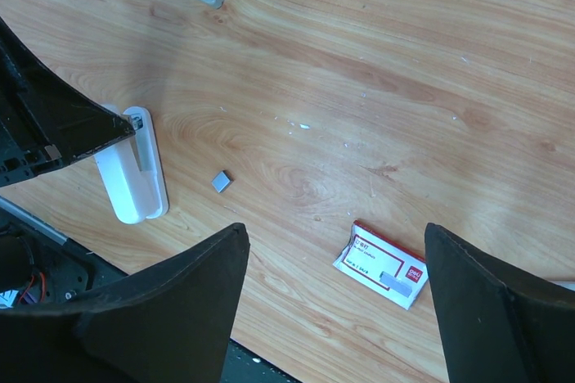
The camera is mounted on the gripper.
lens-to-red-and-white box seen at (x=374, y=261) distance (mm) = 267
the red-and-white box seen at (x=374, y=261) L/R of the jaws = right
